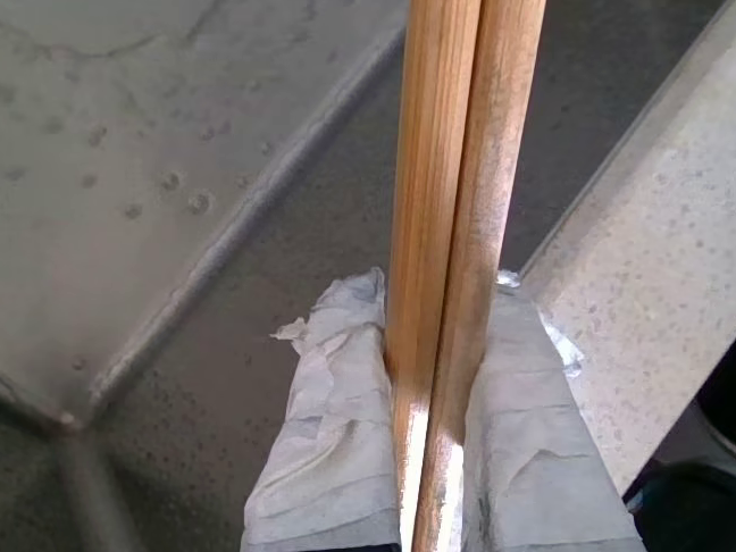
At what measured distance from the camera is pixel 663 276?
0.910 ft

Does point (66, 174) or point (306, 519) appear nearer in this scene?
point (306, 519)

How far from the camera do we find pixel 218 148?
0.428 m

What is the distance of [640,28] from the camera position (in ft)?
0.974

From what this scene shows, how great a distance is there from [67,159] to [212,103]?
86mm

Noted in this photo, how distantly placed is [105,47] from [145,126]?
0.145 feet

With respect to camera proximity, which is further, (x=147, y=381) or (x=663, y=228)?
(x=147, y=381)

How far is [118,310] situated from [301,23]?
197mm

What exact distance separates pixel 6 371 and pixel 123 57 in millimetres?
178

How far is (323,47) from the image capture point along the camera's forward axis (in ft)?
1.474

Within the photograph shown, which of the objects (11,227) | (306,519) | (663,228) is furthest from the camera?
(11,227)

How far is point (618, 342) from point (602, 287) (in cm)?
2.4

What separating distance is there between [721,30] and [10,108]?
0.319 meters

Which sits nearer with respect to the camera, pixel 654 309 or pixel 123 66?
pixel 654 309

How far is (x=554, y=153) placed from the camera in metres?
0.280

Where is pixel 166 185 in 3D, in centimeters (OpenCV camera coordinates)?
(-11.4, -5.0, 41.5)

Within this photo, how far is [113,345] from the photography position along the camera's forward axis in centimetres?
41.0

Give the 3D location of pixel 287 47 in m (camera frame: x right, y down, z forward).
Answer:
(-0.048, -0.132, 0.439)

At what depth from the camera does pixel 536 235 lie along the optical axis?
0.841 ft

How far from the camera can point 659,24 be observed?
28.9 cm

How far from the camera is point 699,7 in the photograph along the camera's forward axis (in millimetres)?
280

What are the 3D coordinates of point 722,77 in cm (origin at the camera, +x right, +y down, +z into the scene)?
(12.5, -7.0, 27.1)

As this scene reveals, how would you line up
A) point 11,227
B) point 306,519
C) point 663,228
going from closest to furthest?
point 306,519 < point 663,228 < point 11,227
